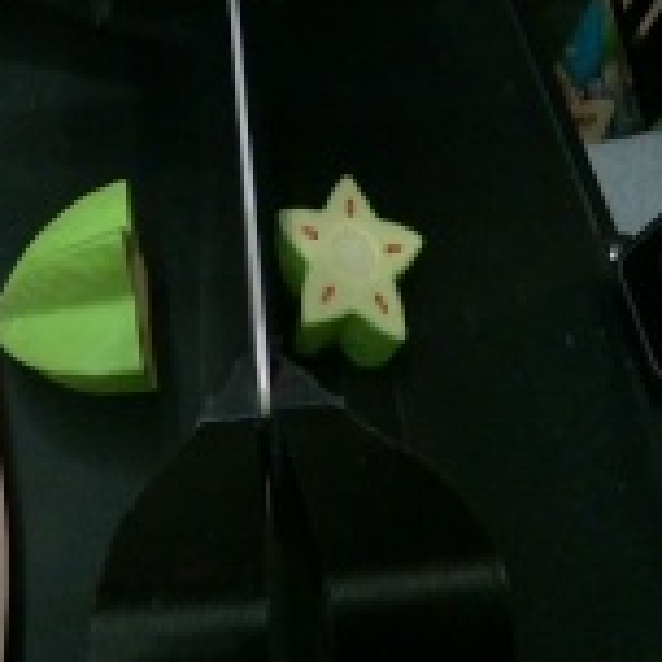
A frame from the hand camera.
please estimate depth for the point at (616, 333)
283 millimetres
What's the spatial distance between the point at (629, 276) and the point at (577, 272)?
19 millimetres
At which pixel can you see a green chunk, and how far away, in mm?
(84, 293), 184 millimetres
